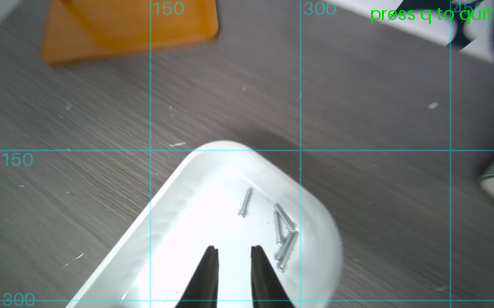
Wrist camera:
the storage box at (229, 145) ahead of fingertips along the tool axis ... 81 mm
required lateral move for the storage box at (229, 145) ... left
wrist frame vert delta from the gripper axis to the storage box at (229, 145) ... 25 mm up
